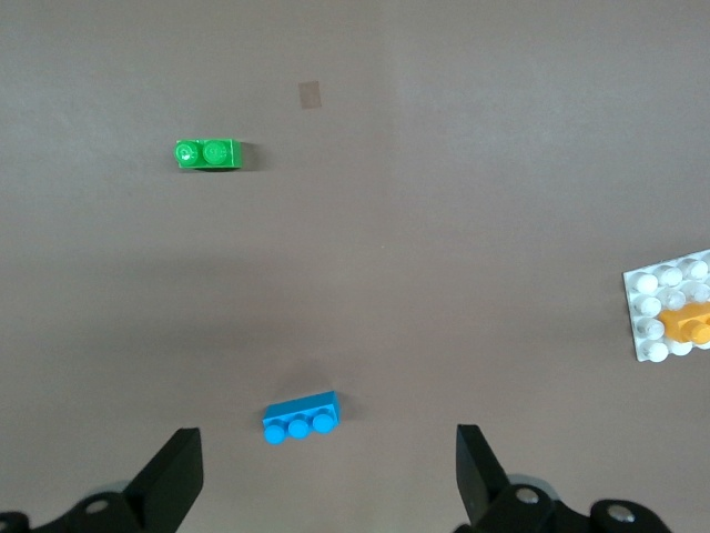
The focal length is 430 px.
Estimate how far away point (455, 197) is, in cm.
53.2
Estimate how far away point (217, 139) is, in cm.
51.4
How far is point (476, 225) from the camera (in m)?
0.539
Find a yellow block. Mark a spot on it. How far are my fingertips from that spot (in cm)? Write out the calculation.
Where the fingertips would meet: pixel (331, 434), depth ≈ 16.4 cm
Yellow block: pixel (686, 324), depth ≈ 52.4 cm
Forward = object depth − fingertip depth = 52.4 − 16.4 = 36.0 cm
Right of the fingertips ≈ 41.4 cm
Down from the fingertips ≈ 0.4 cm
Total distance = √(forward² + right² + down²) = √(36.0² + 41.4² + 0.4²) = 54.9 cm
